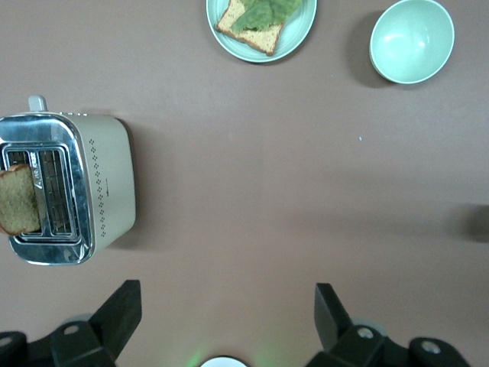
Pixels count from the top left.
viewer distance to the toaster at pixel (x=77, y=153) ... 45.0 cm.
the toaster offset left or right of the jaws ... Left 25.0 cm.
the toaster offset above or below gripper aim (wrist camera) ... Up 8.8 cm.
